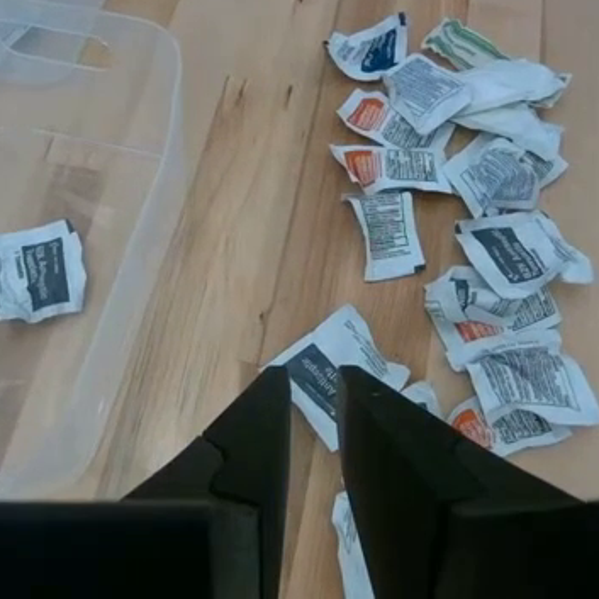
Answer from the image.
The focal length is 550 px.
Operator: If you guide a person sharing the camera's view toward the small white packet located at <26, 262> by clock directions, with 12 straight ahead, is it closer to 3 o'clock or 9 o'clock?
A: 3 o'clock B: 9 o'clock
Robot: B
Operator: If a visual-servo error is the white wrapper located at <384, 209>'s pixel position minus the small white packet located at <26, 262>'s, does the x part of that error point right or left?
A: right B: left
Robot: A
